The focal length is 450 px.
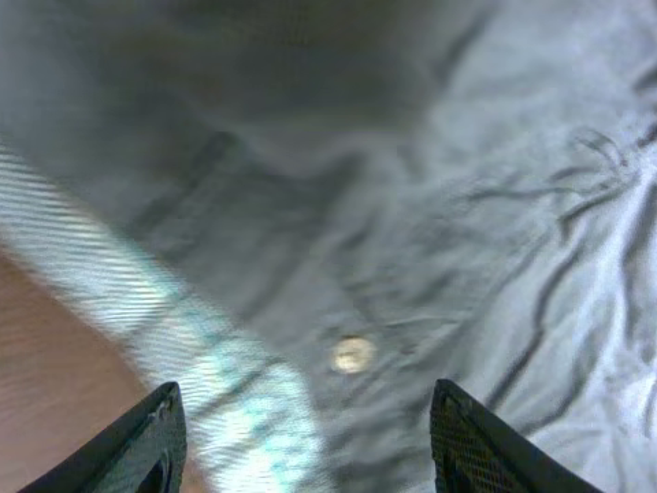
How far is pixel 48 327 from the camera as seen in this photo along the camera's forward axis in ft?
0.436

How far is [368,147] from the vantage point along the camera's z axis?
188 mm

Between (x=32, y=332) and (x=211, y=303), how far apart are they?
0.056m

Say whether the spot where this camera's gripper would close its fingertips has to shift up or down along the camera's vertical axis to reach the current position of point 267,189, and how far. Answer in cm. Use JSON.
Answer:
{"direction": "up", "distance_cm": 5.5}

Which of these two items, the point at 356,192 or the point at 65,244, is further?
the point at 356,192

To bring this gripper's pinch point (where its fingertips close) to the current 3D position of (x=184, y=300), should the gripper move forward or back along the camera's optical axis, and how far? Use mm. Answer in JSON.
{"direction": "forward", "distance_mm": 60}

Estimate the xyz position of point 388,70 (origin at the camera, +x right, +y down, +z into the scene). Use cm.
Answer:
(2.5, -7.4, 18.8)

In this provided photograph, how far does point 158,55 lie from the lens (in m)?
0.140

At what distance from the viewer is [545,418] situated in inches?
11.37

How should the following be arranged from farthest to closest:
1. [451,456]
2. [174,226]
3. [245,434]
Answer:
[245,434], [174,226], [451,456]

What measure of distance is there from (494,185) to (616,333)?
16.2 centimetres

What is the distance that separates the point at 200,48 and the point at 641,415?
0.385m

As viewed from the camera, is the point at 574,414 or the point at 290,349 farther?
the point at 574,414

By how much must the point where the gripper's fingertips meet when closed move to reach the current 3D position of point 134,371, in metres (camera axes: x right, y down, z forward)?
(-0.061, 0.009, 0.054)

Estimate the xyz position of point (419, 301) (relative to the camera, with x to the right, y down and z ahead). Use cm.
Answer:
(4.3, 2.7, 21.6)

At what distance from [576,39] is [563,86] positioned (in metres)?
0.026

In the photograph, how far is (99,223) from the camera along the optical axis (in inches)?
5.40

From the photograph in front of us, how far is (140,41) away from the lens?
0.447ft

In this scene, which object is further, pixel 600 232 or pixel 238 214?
pixel 600 232

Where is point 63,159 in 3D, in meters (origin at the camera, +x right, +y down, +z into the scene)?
(-0.080, -0.026, 0.130)

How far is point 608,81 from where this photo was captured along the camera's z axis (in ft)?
0.870

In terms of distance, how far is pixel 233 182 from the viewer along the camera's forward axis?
0.521ft

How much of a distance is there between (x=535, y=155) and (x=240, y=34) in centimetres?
17.4

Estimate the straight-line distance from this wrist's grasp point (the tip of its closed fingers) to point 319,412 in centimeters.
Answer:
10.5

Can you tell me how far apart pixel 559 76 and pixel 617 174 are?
0.087m

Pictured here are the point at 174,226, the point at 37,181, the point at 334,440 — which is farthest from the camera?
the point at 334,440

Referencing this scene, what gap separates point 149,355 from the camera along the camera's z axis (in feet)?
0.495
